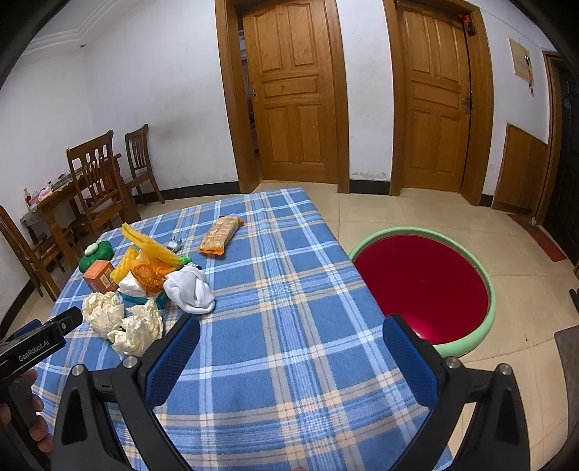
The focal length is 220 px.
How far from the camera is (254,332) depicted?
0.691 feet

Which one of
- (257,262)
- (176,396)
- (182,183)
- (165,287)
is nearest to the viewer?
(176,396)

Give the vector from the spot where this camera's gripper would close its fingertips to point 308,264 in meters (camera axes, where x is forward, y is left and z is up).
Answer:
(0.156, -0.022, 0.020)

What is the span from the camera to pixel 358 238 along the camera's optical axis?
1.288 meters

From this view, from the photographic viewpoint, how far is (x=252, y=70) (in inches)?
61.41

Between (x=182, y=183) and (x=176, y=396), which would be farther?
(x=182, y=183)

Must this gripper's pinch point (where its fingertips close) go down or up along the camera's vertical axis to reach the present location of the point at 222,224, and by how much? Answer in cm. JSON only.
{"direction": "up", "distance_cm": 8.1}

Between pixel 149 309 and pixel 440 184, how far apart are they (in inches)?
94.94

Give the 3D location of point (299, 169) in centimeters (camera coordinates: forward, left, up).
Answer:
(205.5, -9.0, 79.6)

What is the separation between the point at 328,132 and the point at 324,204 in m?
0.679

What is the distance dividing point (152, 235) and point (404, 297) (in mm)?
559

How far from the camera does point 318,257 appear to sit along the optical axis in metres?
0.296

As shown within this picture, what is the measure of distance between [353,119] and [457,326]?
1.620 meters

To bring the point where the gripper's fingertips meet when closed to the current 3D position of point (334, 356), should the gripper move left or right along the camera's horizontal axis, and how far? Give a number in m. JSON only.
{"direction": "right", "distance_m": 0.039}

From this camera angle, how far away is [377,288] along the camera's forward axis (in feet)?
1.383

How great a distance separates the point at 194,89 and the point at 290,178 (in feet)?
4.287

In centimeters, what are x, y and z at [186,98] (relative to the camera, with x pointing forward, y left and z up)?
(150.4, 94.8, 139.9)

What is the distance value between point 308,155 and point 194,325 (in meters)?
2.083

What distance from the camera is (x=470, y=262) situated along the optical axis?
0.280 metres

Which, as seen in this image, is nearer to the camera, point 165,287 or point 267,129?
point 165,287

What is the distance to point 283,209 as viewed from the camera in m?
0.422

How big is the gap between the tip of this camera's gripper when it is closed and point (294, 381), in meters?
0.081

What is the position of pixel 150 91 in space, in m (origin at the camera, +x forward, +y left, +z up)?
(1.447, 1.391, 1.595)

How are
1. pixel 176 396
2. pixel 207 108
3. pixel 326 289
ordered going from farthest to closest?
pixel 207 108 → pixel 326 289 → pixel 176 396

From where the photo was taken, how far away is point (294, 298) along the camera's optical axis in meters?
0.241

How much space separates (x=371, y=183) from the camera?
1.730m

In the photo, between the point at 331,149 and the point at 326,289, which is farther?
the point at 331,149
